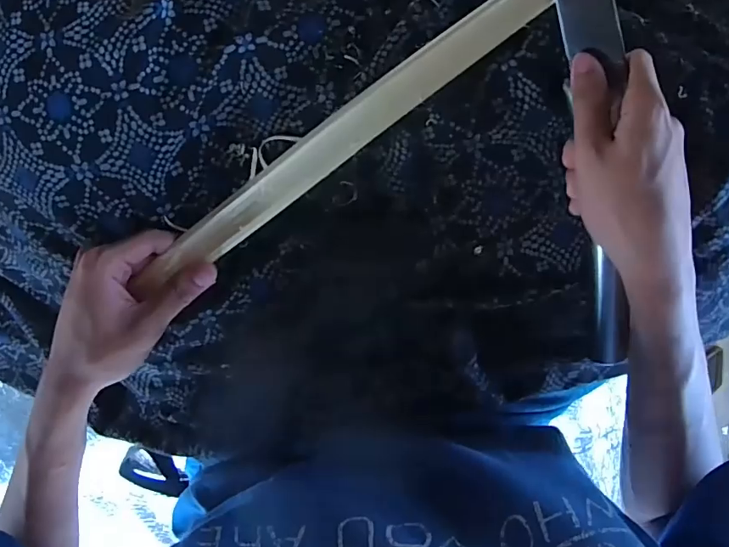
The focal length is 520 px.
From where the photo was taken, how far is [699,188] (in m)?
0.26

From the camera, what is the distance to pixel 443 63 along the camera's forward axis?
26.9cm

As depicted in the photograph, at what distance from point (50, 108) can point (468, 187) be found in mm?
267

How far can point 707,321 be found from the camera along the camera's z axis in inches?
12.75

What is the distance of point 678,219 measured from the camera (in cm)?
23.7

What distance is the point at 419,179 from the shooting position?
323 millimetres

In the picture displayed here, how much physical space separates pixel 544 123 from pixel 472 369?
0.17 m

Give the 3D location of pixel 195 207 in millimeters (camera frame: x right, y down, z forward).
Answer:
(-108, -40, 319)

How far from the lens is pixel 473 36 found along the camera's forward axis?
0.865 ft

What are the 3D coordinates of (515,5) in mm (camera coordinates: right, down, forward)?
(86, -148, 258)

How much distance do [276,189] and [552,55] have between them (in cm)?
18.3

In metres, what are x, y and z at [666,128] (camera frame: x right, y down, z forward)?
(0.159, -0.070, 0.233)

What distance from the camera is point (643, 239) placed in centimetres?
23.8

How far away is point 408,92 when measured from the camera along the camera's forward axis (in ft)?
0.90

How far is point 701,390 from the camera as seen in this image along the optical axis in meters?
0.27

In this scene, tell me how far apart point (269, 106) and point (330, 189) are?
0.223 ft
